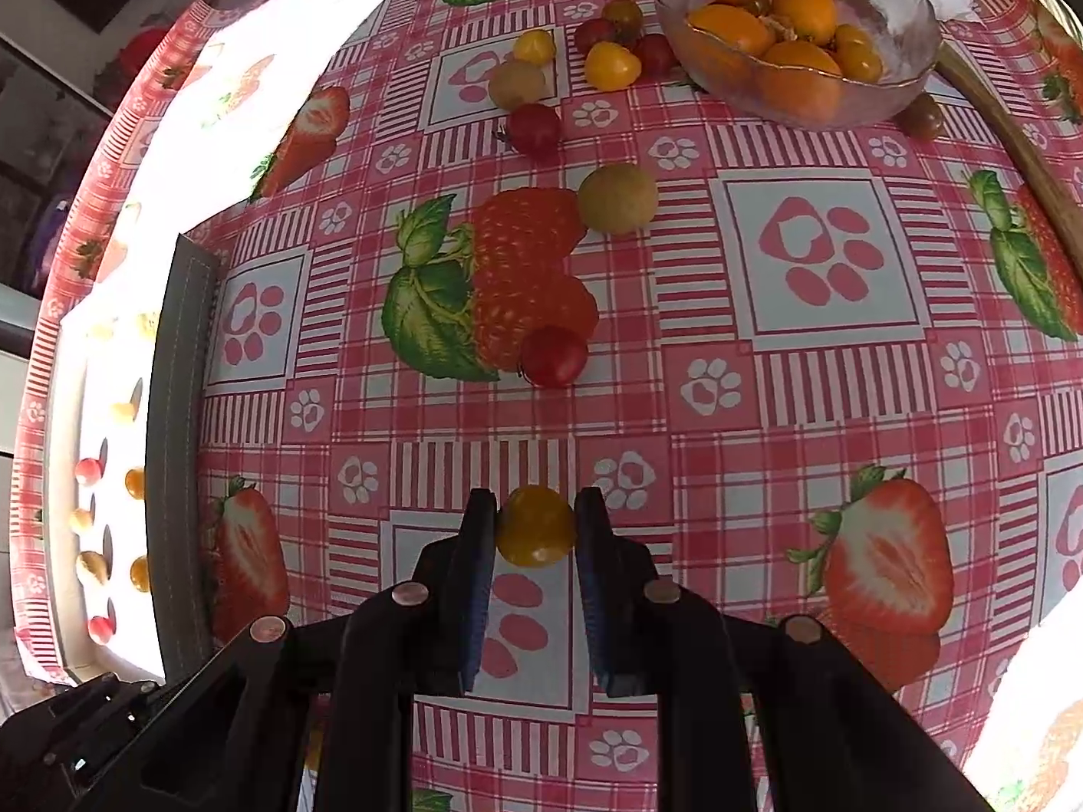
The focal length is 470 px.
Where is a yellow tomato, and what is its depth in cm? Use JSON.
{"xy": [537, 534], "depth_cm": 11.2}
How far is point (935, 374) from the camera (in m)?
0.12
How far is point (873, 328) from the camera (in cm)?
12.9
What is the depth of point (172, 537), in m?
0.17
